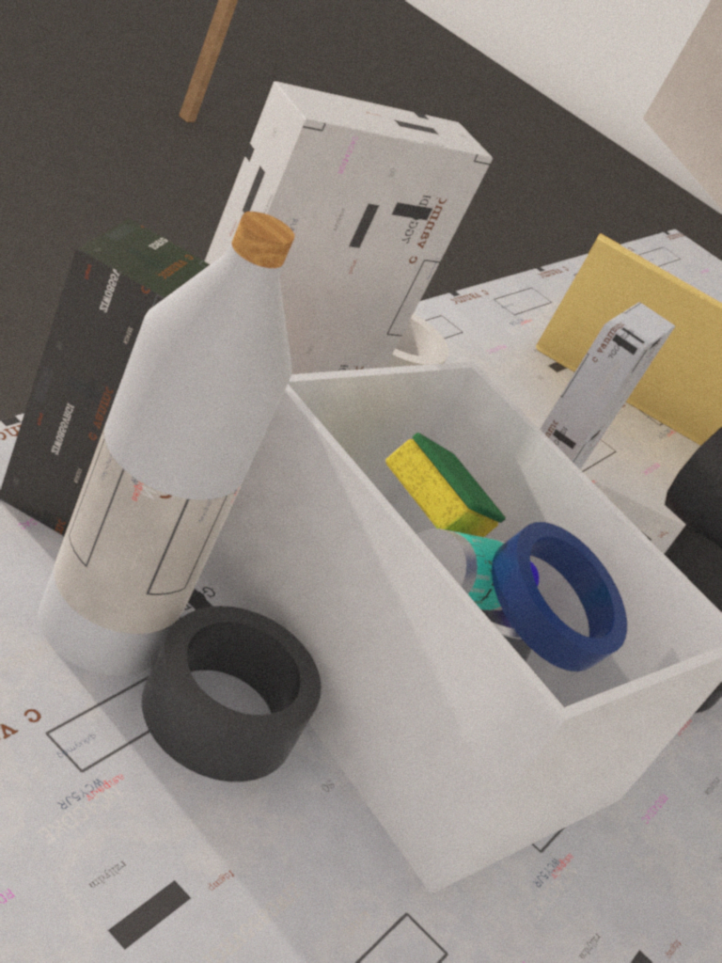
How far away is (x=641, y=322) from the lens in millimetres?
1094

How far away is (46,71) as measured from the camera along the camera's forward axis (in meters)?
3.536

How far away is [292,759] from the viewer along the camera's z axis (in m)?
0.791

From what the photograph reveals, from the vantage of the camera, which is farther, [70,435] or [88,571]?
[70,435]

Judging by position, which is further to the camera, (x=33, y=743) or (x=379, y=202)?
(x=379, y=202)

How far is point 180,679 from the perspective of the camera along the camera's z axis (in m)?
0.738

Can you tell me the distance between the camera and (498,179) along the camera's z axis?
174.21 inches

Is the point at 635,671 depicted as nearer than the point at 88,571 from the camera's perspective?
No

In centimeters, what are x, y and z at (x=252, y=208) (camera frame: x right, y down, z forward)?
(-8.4, -21.1, 94.2)

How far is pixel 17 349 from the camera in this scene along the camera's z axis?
244.6cm

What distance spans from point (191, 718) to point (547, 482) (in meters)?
0.322

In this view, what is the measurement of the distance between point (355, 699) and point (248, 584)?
123mm

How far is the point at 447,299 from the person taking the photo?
1.427 meters

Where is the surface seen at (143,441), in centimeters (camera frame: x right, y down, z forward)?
(-12.1, -2.2, 68.0)

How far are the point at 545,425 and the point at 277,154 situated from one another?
0.366 meters

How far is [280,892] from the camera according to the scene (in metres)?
0.709

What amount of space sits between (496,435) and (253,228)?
344 millimetres

